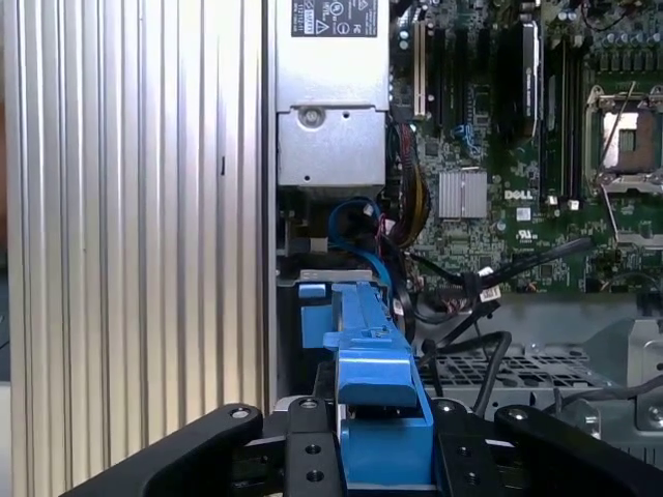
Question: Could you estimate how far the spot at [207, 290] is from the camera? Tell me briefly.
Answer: I'd estimate 41.3cm.

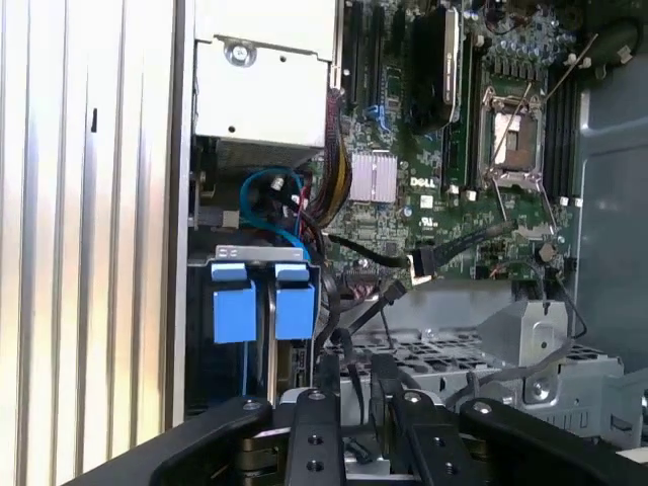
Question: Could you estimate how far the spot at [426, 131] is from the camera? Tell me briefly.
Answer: I'd estimate 32.7cm.

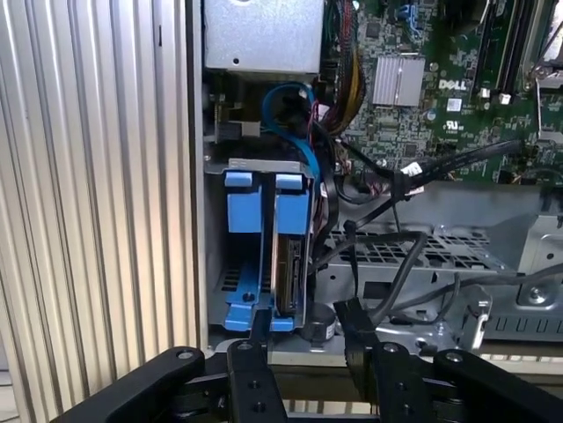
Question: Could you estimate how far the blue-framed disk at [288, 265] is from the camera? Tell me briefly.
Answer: I'd estimate 24.1cm.

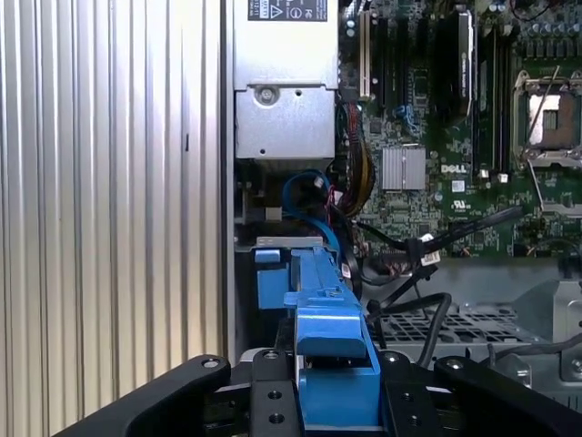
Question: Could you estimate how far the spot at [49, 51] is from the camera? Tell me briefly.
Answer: I'd estimate 38.7cm.

